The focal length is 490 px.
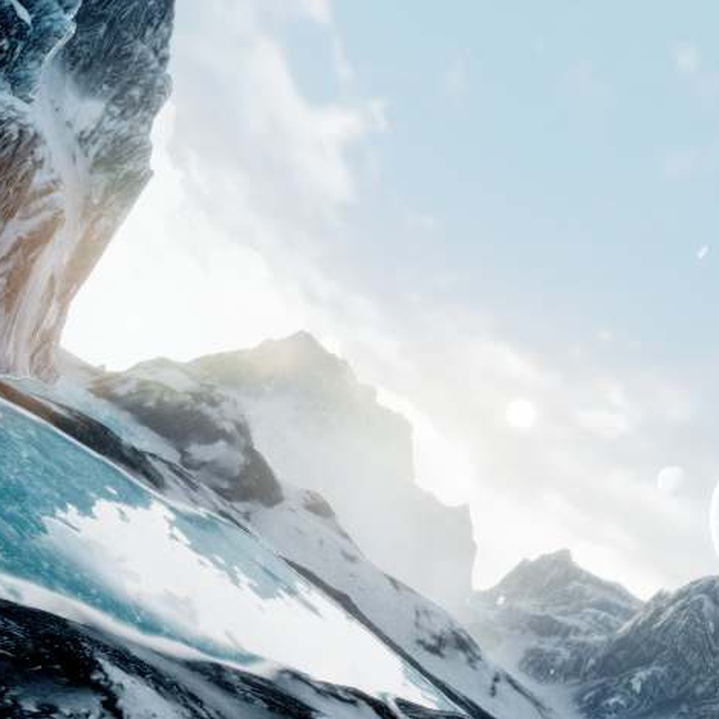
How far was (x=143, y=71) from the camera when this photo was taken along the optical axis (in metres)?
25.3

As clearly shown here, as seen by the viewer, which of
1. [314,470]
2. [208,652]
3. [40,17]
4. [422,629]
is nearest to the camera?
[208,652]

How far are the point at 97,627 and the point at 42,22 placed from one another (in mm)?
14939

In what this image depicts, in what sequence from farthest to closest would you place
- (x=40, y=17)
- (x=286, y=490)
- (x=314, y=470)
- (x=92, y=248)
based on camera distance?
(x=314, y=470), (x=286, y=490), (x=92, y=248), (x=40, y=17)

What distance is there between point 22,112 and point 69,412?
941 cm

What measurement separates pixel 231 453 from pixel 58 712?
32.0 m

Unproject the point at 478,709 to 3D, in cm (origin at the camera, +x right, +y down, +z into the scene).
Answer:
(499, 1512, 2136)

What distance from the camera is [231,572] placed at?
14.7 metres

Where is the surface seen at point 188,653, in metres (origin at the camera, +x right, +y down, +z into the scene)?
(-2.41, 4.12, 6.60)

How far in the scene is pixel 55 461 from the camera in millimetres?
12099

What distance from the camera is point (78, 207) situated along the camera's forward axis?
2100cm

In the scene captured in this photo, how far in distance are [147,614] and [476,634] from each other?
185 feet

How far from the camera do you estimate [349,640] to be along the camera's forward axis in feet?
60.2

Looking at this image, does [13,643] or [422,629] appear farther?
[422,629]

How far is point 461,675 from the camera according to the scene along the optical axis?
2664 centimetres

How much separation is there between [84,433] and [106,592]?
9879 mm

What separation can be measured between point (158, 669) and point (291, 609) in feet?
37.3

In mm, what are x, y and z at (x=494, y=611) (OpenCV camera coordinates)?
(19487, 37182, 73257)

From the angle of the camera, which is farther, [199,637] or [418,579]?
[418,579]

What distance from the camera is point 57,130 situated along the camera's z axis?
62.7 feet

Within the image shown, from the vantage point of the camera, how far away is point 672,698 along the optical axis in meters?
43.7

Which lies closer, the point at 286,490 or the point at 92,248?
the point at 92,248

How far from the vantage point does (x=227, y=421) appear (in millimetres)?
36298
